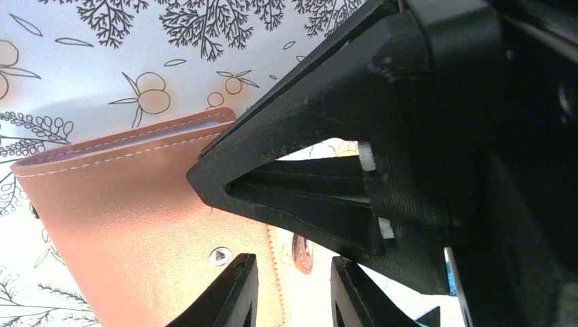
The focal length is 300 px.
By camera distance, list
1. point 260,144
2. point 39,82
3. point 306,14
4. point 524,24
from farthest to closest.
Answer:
point 306,14 → point 39,82 → point 260,144 → point 524,24

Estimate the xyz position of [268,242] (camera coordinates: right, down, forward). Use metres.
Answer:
(-0.009, 0.035, 0.129)

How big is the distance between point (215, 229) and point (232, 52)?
7.0cm

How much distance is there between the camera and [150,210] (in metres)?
0.104

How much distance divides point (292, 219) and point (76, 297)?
104 mm

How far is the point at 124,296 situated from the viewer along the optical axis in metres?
0.110

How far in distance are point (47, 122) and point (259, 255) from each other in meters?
0.092

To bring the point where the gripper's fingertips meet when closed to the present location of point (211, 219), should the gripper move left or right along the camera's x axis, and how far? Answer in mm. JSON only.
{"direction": "left", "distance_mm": 32}

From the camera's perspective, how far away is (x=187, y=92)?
0.112 meters

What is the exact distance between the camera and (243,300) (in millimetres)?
75

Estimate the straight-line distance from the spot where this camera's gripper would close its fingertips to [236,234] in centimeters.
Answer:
3.5

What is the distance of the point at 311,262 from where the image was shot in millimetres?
166

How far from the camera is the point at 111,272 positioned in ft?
0.347

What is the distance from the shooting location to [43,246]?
0.111 meters

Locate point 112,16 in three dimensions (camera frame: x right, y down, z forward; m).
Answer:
(-0.058, -0.048, 0.096)

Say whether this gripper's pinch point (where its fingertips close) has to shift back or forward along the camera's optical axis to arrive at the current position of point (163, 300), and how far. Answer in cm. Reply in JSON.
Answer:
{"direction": "forward", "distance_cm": 2.1}

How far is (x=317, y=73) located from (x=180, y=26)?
6.9 centimetres

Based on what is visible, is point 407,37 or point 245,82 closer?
point 407,37

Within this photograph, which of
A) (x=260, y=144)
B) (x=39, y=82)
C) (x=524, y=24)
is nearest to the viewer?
(x=524, y=24)

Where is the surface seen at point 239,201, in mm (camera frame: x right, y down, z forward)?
(-16, 13, 95)

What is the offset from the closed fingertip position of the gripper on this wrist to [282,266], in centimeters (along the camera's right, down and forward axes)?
(-0.5, 1.5, 4.5)

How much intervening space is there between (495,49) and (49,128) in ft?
0.409

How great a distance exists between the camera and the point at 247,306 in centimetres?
8.0

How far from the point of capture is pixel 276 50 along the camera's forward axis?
0.391 ft

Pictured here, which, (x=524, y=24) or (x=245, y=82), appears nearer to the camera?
(x=524, y=24)

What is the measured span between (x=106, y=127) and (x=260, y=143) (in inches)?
2.69

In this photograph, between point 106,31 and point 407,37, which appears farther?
point 106,31
